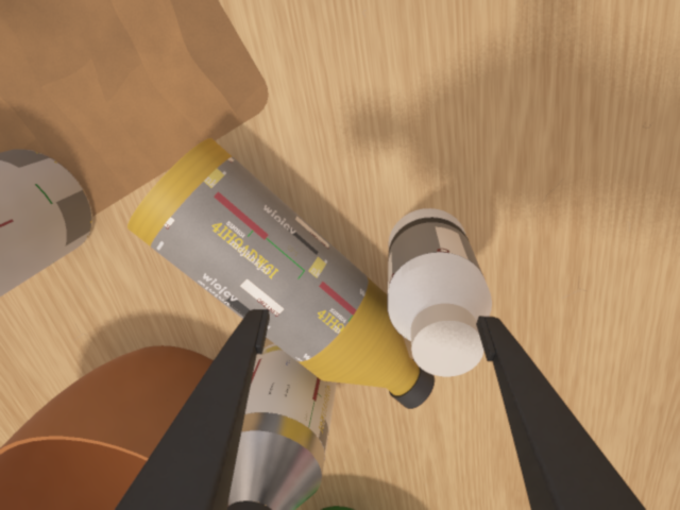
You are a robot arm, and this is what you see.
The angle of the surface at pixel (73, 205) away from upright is 0 degrees.
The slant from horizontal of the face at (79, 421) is 89 degrees.
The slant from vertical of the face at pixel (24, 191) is 0 degrees.
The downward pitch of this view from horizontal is 63 degrees.
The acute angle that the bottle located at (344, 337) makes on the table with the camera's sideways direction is 43 degrees.
